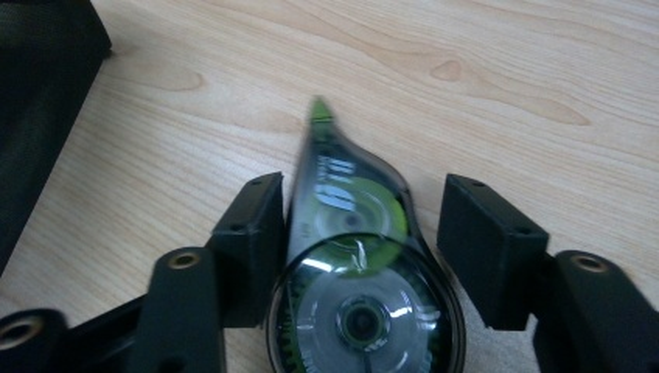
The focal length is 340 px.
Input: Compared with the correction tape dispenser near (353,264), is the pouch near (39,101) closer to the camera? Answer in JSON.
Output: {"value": false}
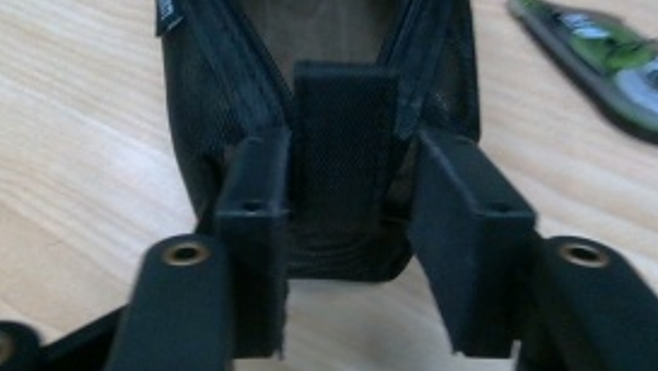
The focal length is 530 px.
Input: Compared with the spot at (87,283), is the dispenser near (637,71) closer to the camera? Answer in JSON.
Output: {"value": false}
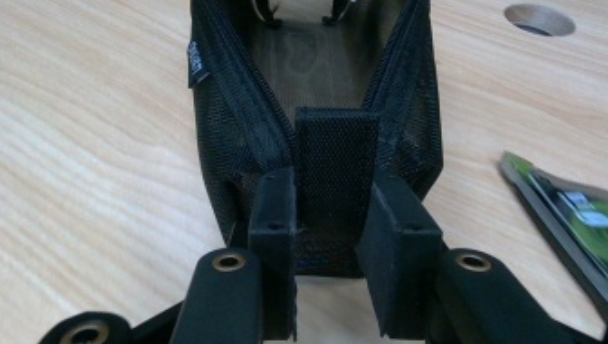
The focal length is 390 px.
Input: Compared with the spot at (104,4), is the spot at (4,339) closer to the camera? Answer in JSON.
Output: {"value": true}
